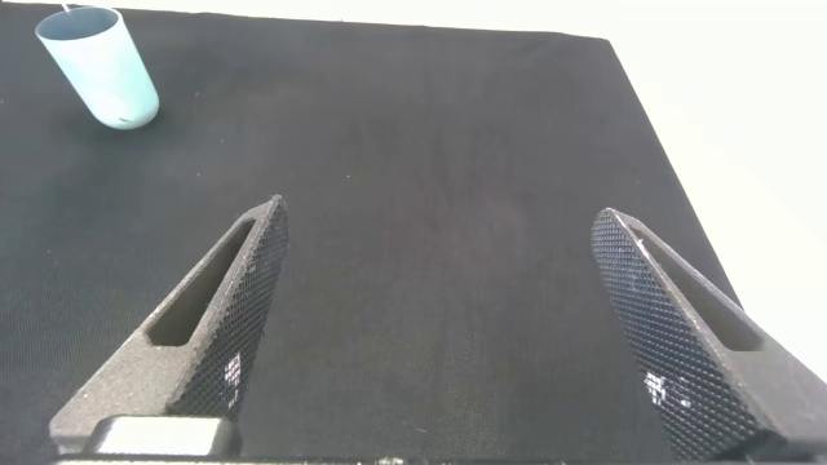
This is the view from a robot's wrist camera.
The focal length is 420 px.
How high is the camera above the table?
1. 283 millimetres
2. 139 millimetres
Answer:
1.
